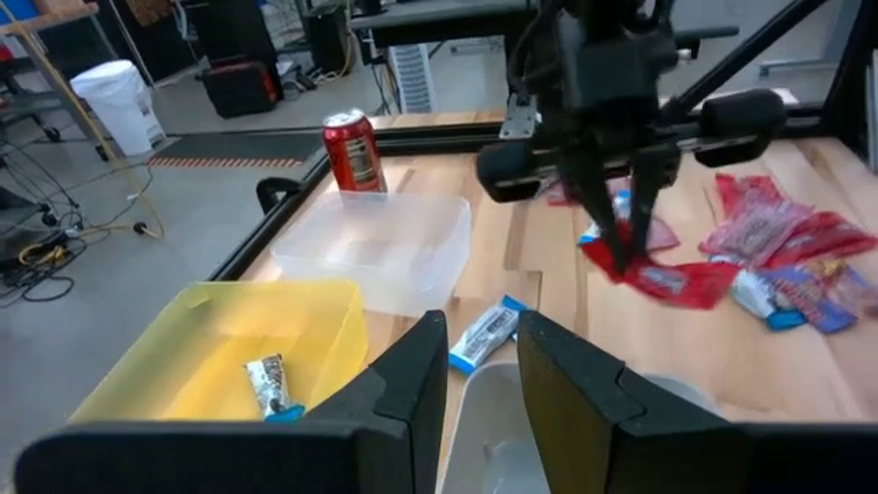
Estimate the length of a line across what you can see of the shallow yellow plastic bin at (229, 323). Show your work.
Actual size ≈ 20.0 cm
Edges: (127, 351), (366, 349)
Apparent size = sqrt((366 - 127)^2 + (351 - 349)^2) = 239 px
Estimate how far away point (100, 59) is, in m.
3.807
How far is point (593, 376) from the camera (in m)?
0.071
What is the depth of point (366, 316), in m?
0.451
